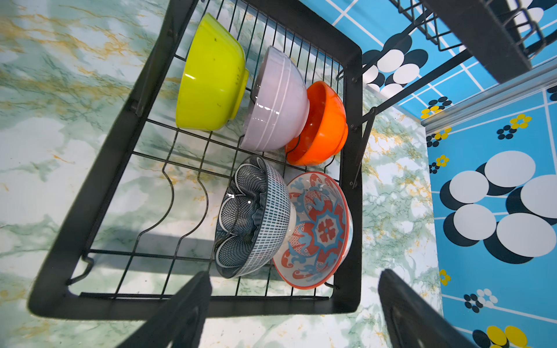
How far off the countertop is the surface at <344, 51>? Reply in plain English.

Its height is 1.9 in.

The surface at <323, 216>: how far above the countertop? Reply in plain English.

It's 1.9 in up.

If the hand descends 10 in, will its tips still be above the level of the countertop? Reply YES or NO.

NO.

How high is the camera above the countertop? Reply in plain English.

It's 10.6 in up.

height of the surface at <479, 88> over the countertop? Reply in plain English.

It's 5.0 in up.

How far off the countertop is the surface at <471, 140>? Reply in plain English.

Its height is 3.0 in.

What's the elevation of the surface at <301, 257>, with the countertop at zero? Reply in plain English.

It's 1.4 in up.

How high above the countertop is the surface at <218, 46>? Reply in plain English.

It's 4.6 in up.

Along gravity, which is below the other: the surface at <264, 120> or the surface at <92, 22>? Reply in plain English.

The surface at <92, 22> is lower.

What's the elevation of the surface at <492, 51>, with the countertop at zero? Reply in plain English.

It's 9.4 in up.

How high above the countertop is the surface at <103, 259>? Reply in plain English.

Its height is 0.0 in.

